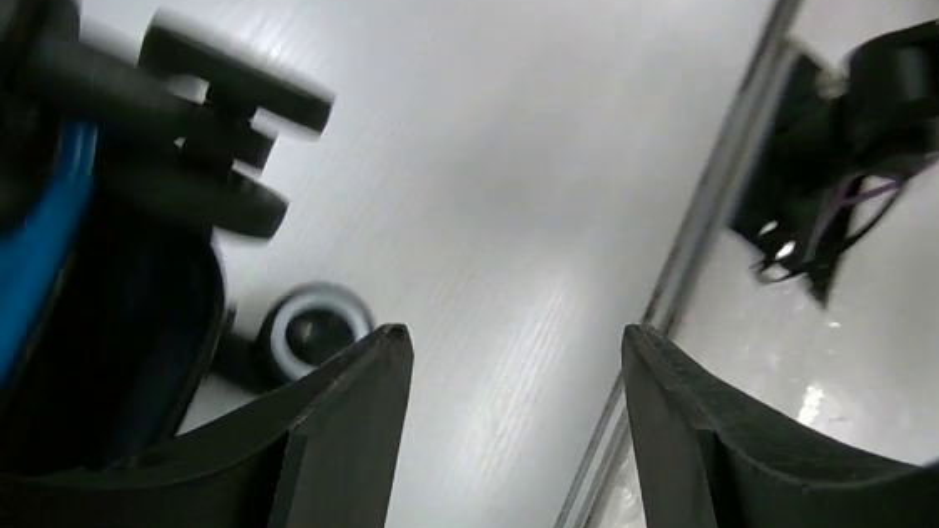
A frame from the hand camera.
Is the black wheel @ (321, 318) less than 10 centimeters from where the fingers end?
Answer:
no
